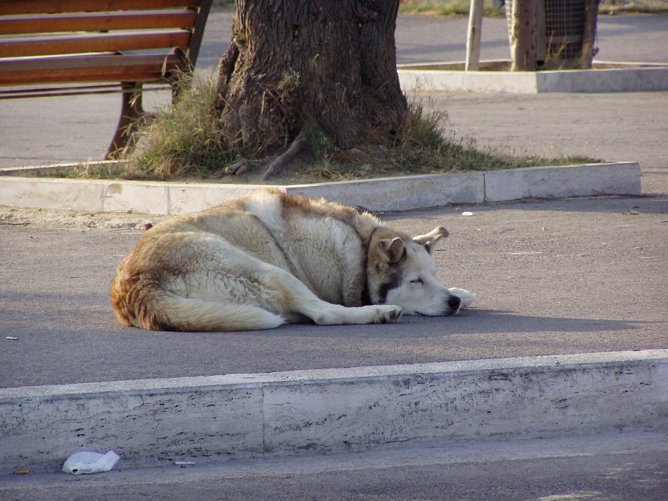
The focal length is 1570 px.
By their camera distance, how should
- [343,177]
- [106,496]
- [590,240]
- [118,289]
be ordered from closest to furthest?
[106,496] < [118,289] < [590,240] < [343,177]

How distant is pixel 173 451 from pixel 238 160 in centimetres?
1023

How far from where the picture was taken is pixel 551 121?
83.6 ft

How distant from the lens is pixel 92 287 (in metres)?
11.3

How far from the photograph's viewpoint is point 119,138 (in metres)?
19.1

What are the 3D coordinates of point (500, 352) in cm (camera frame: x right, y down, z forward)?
(83, 51, 783)

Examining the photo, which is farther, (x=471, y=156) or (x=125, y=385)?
(x=471, y=156)

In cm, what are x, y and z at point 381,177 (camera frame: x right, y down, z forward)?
(49, -76, 1622)

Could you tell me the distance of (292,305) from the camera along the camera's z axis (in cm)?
937

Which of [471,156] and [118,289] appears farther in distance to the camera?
[471,156]

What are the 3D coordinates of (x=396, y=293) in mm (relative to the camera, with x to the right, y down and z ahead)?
(403, 272, 10055)

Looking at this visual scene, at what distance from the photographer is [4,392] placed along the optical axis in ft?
21.8

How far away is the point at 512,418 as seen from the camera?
280 inches

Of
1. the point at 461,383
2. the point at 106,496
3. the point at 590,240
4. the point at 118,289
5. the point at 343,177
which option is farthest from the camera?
the point at 343,177

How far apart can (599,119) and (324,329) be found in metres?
17.2

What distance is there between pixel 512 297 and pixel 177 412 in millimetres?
4360

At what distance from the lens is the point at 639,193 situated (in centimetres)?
1689

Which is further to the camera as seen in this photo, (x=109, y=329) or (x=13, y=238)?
(x=13, y=238)

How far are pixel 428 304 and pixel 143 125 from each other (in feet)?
31.1

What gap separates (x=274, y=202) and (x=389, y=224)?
4.54 meters

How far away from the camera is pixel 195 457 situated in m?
6.70

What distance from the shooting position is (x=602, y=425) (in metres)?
7.28

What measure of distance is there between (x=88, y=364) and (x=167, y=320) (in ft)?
3.79
